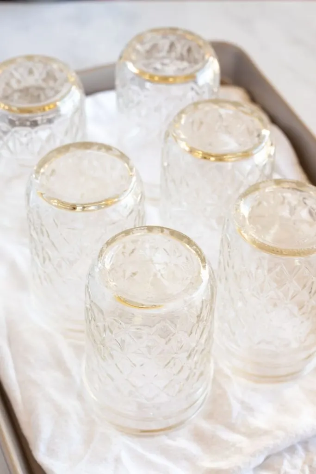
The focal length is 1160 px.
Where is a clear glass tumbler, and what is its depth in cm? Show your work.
Pixel: (149, 330)
Edges: (145, 432), (153, 226)
Size in the image = √((153 − 145)² + (432 − 226)²) = 206 px
True size ≈ 11.2 cm
Depth = focal length × true size / size in the image = 1160 × 11.2 / 206 = 63.1 cm
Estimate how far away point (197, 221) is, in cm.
73.2
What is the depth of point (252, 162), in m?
0.70
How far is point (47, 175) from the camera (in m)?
0.68
